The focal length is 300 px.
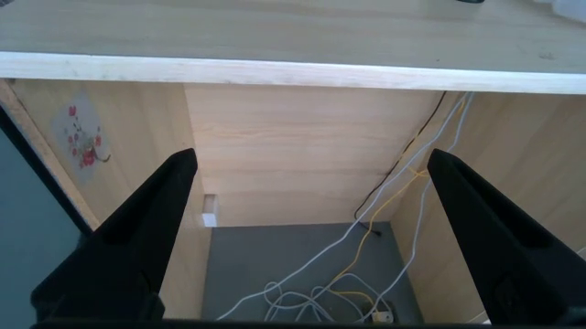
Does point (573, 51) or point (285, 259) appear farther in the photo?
point (285, 259)

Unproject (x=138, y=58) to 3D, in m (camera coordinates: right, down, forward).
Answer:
(-0.109, -0.085, 0.222)

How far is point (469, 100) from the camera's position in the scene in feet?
2.528

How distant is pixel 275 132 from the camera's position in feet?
2.782

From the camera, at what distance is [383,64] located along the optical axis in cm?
23.6

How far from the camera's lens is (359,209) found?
1168 mm

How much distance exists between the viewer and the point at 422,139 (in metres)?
0.902

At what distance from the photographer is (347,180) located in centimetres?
103.3

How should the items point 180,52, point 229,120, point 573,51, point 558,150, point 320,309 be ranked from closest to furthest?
point 180,52, point 573,51, point 558,150, point 229,120, point 320,309

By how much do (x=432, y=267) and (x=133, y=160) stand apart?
0.930 metres

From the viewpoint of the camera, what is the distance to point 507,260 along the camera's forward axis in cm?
8.4

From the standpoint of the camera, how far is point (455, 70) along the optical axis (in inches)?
9.48

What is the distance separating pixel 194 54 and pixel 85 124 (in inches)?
6.64

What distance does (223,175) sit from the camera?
95.0 cm

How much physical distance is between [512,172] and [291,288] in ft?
2.425

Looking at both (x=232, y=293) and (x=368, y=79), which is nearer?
(x=368, y=79)

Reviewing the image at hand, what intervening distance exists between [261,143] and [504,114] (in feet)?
1.987

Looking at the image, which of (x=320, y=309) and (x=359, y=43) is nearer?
(x=359, y=43)

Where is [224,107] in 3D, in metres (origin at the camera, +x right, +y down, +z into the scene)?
(-0.160, -0.166, 0.768)

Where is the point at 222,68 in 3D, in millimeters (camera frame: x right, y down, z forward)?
(-49, -80, 229)

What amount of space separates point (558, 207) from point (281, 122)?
633 mm

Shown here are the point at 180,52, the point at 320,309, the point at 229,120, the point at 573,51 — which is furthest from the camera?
the point at 320,309

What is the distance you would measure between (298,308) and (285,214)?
0.328m
